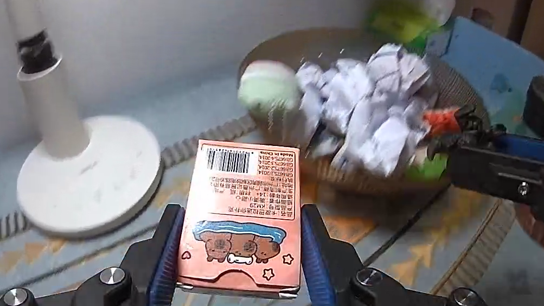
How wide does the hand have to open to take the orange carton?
0.037 m
